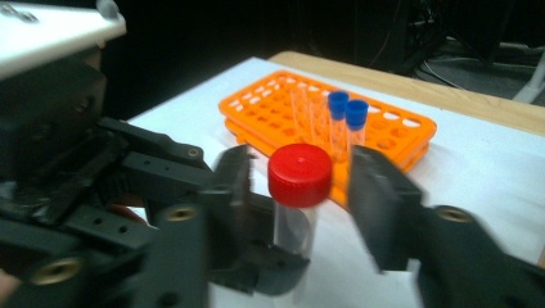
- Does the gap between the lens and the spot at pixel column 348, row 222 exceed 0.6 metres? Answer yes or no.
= no
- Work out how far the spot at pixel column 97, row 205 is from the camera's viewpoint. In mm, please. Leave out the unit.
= 122
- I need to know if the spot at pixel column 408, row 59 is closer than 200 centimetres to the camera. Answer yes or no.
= yes
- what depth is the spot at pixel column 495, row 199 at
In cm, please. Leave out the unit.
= 25.3
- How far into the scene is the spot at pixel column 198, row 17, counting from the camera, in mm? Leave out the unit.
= 1120
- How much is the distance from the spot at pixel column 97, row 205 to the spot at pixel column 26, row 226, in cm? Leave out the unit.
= 2.9
